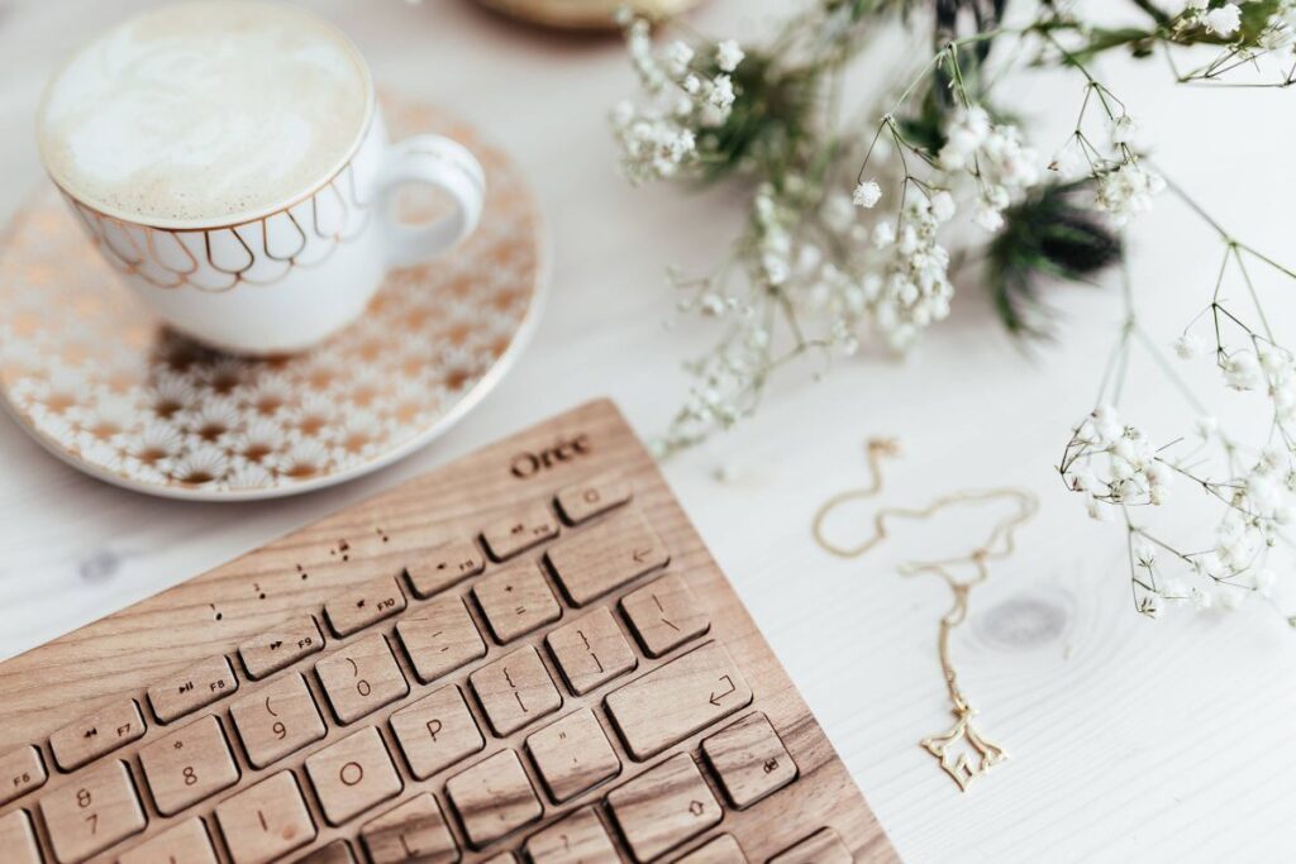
I'm about to grab the gold necklace at [997, 545]. How wide is it, in meters? Tell me briefly. The gold necklace at [997, 545]: about 0.043 m.
I'm about to grab the cup handle at [439, 175]. How wide is it, in meters? Tell me briefly. The cup handle at [439, 175]: about 0.024 m.
For this image, determine the depth of the keyboard key at [677, 700]. Measure in meters. Tell me briefly. About 0.346 m.
Please give distance of the cup handle at [439, 175] from the gold necklace at [997, 545]. Measure in meters. Tell me briefly. My estimate is 0.158 m.
length the keyboard key at [677, 700] please
Measure in meters. Tell me briefly. It comes to about 0.028 m.
what is distance of the cup handle at [439, 175] to the camera
Measure in meters. Tell me briefly. About 0.374 m from the camera.
